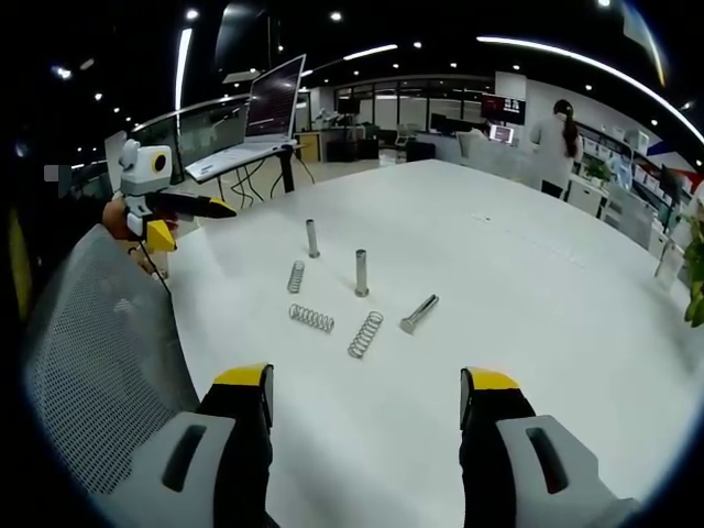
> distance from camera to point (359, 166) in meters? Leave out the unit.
4.458
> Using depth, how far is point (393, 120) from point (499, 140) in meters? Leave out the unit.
3.245
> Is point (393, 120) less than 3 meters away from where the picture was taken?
no
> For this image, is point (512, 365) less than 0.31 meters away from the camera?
yes
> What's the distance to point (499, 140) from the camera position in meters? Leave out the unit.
2.413
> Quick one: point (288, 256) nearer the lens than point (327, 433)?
no
